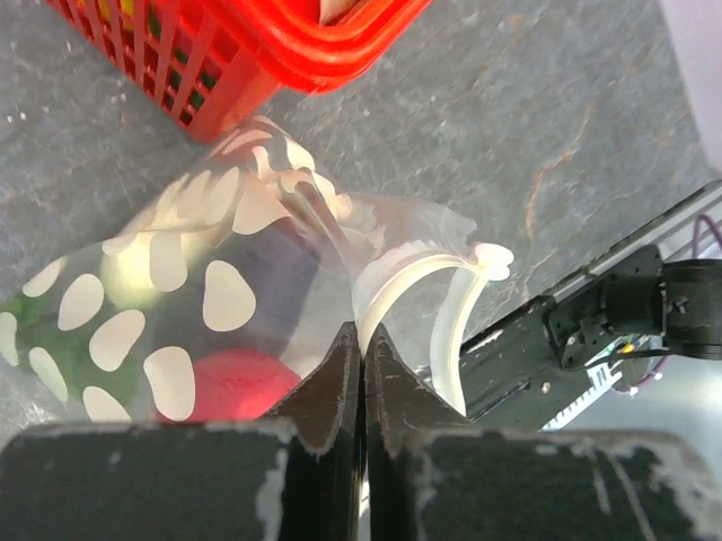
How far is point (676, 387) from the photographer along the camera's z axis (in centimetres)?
58.4

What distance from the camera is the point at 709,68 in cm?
62.3

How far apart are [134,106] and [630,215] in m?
0.524

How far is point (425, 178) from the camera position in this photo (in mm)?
440

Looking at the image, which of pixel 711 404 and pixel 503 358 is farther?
pixel 711 404

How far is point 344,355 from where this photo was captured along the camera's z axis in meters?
0.115

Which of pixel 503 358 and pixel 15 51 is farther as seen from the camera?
pixel 503 358

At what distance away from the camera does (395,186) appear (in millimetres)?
425

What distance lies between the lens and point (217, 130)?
0.307 m

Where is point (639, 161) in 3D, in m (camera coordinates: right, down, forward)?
(0.332, -0.130, 0.573)

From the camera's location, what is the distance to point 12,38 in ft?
1.017

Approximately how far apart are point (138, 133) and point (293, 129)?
11.4cm

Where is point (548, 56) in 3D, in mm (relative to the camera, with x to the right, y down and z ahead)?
(200, -228, 514)

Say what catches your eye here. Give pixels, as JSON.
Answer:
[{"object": "whitish zipper", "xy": [398, 277]}]

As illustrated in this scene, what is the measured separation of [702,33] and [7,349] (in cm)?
80.5

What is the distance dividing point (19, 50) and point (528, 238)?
0.440m

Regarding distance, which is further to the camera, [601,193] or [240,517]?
[601,193]

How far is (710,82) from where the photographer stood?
629 mm
